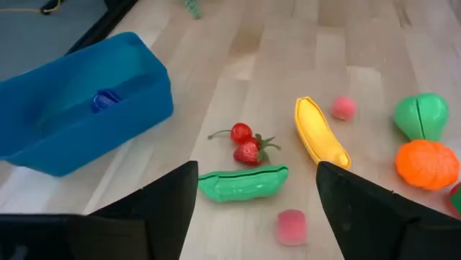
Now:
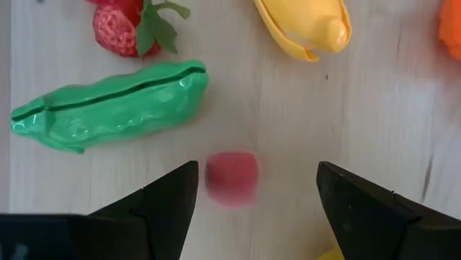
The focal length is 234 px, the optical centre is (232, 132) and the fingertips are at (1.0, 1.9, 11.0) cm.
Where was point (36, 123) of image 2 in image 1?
[211, 181]
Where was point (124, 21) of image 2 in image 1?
[255, 148]
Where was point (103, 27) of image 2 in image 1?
[246, 149]
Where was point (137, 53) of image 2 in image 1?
[256, 161]
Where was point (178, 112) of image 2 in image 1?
[272, 187]
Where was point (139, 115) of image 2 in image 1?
[255, 186]
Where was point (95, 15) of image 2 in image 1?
[242, 145]
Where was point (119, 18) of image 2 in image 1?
[254, 146]
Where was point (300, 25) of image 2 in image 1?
[328, 156]
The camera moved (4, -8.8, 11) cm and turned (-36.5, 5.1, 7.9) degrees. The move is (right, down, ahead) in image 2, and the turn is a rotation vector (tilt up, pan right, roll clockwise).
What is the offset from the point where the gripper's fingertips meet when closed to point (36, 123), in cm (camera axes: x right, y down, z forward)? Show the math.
Match in image 1: (211, 181)
Lens distortion: small
Corrected for the turn = (211, 181) rotated by (36.5, -5.1, -7.9) degrees = (183, 29)
Shift in x = 183 - 36 = 147 px
Pixels from centre = 183 - 232 = -49 px
Depth = (focal length * move right - pixels from centre * move ahead) / shift = (234 * 4 - (-49) * 11) / 147 = (936 - (-539)) / 147 = 1475 / 147 = 10.0 cm
Right of the camera = (x - centre x) * depth / focal length = (36 - 232) * 10.0 / 234 = -8.4 cm
Down from the camera = (y - centre y) * depth / focal length = (123 - 132) * 10.0 / 234 = -0.4 cm
From the fingertips = (right, down, depth) - fingertips = (-8.4, -0.4, 10.0) - (1.0, 1.9, 11.0) = (-9.4, -2.3, -1.0) cm
Between the fingers? no
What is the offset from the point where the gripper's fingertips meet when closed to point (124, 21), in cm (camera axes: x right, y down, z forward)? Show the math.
Match in image 1: (255, 148)
Lens distortion: small
Corrected for the turn = (255, 148) rotated by (36.5, -5.1, -7.9) degrees = (226, -19)
Shift in x = 226 - 124 = 102 px
Pixels from centre = 226 - 232 = -6 px
Depth = (focal length * move right - pixels from centre * move ahead) / shift = (234 * 4 - (-6) * 11) / 102 = (936 - (-66)) / 102 = 1002 / 102 = 9.8 cm
Right of the camera = (x - centre x) * depth / focal length = (124 - 232) * 9.8 / 234 = -4.5 cm
Down from the camera = (y - centre y) * depth / focal length = (21 - 132) * 9.8 / 234 = -4.6 cm
From the fingertips = (right, down, depth) - fingertips = (-4.5, -4.6, 9.8) - (1.0, 1.9, 11.0) = (-5.5, -6.5, -1.2) cm
Between the fingers? no
